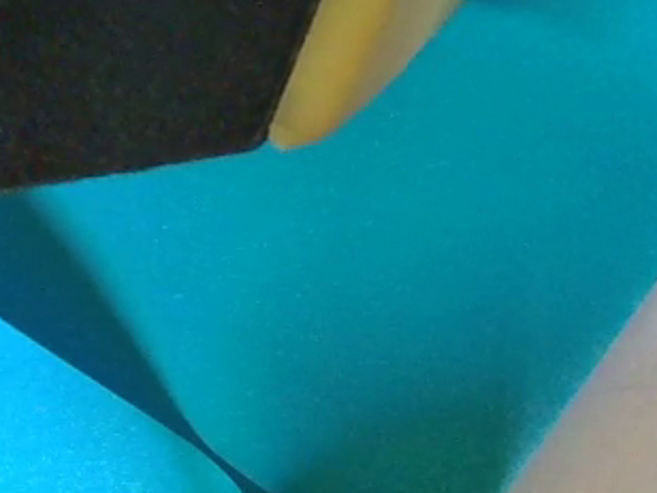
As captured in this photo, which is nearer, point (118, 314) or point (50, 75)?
point (50, 75)

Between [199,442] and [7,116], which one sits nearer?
[7,116]

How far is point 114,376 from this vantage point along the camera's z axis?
0.317 feet

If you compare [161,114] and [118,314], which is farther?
[118,314]

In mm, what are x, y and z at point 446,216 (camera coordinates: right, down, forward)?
(12, -3, 88)

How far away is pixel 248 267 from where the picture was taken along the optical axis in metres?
0.092

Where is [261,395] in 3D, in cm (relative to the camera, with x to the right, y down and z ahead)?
(-0.7, 1.6, 9.2)

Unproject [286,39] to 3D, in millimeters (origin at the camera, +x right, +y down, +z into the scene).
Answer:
(-3, -13, 54)

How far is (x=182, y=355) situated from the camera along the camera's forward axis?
0.094m

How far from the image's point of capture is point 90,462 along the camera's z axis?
98 millimetres

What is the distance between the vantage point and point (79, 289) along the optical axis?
97mm

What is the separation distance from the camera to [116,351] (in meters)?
0.096

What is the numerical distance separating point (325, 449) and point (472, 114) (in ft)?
0.126

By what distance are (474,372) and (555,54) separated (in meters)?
0.032

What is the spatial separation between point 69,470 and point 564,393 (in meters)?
0.057

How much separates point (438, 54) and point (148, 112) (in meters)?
0.043

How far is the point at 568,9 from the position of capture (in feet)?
0.274

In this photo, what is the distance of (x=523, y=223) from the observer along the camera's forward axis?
0.086 meters

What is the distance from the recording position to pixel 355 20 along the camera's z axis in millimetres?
55

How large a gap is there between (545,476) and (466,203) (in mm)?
29

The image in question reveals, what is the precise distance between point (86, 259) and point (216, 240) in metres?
0.017
